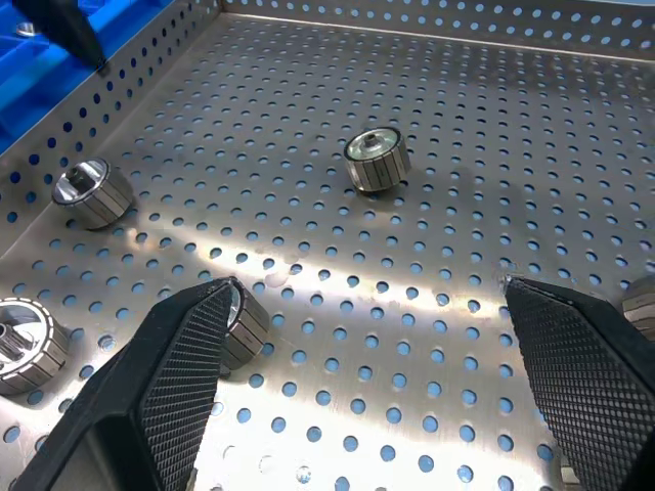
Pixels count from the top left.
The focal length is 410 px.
how wide is the metal roller near x=376, y=153, more than 17 mm?
[1] Yes [2] No
1
